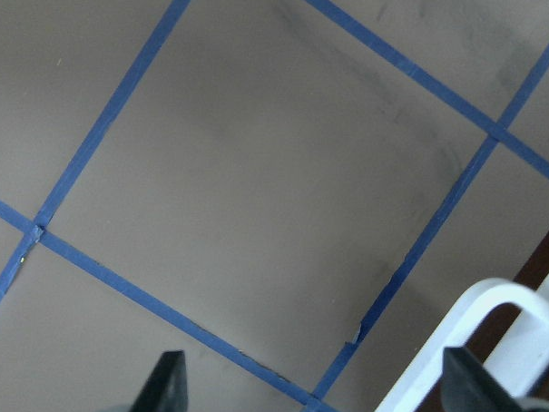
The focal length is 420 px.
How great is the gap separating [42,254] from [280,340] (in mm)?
182

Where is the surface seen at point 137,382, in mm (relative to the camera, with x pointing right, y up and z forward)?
(-101, -130, 312)

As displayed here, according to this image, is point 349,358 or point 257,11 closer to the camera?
point 257,11

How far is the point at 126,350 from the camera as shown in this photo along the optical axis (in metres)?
0.31

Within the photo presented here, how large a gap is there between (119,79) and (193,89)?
5.1 cm

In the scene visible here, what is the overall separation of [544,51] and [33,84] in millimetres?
365

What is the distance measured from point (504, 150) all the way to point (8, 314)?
379 mm

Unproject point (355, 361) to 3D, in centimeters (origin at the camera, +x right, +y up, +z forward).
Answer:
(6.1, -11.8, 32.0)

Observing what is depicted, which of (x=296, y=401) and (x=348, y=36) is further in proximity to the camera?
(x=296, y=401)

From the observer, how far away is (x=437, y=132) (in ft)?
1.00

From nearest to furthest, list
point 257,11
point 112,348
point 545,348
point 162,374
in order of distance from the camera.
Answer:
point 162,374, point 545,348, point 257,11, point 112,348

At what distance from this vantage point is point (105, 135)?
29.2cm

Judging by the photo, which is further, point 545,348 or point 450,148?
point 450,148

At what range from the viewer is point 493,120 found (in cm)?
30.5

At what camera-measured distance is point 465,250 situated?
0.32 metres

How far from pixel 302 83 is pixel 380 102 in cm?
5.8

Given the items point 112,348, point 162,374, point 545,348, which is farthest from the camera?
point 112,348

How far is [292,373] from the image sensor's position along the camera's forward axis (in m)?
0.32

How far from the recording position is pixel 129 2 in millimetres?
283

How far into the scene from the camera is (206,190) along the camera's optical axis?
300 mm

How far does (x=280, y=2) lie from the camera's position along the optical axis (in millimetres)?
288

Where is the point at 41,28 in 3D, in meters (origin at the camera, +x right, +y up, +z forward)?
(-0.157, 0.119, 0.282)

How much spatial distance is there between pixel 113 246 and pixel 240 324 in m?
0.11
